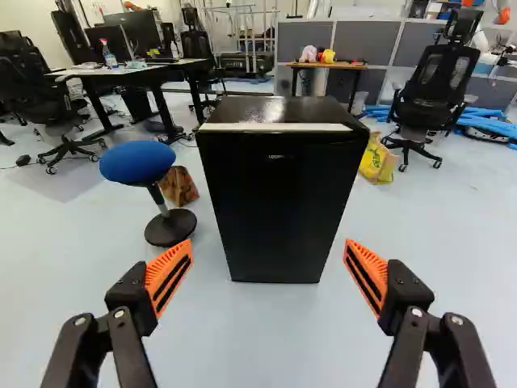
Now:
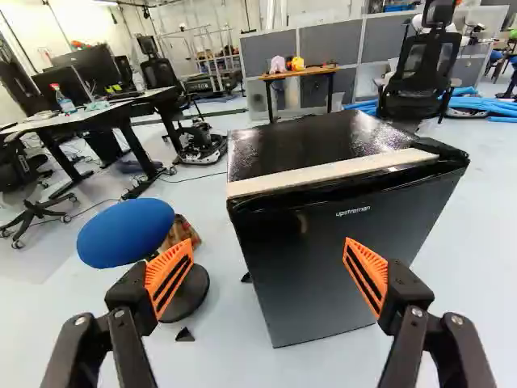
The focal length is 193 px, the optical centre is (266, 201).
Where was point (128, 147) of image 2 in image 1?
[157, 109]
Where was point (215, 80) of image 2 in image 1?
[250, 60]
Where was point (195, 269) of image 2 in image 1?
[187, 212]
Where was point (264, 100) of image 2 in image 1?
[290, 87]
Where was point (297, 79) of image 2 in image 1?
[325, 72]
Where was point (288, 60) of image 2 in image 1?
[320, 51]
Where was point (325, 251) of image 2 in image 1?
[265, 189]
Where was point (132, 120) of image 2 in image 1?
[164, 85]
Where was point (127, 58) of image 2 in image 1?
[173, 26]
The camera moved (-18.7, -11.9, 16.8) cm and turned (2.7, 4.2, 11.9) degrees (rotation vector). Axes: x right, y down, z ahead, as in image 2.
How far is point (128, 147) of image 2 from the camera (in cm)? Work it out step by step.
Same point in image 1: (157, 109)
Lens distortion: small
Without the rotation = (157, 109) rotated by (-2.7, -4.2, -11.9) degrees = (123, 142)
Parallax in x = 123 - 128 = -5 px, too small to triangulate
Depth by eye ≈ 309.3 cm
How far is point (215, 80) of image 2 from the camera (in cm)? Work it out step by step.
Same point in image 1: (250, 60)
Lens distortion: small
Without the rotation = (250, 60) rotated by (-2.7, -4.2, -11.9) degrees = (209, 79)
Parallax in x = 209 - 215 = -6 px, too small to triangulate
Depth by eye ≈ 482.6 cm
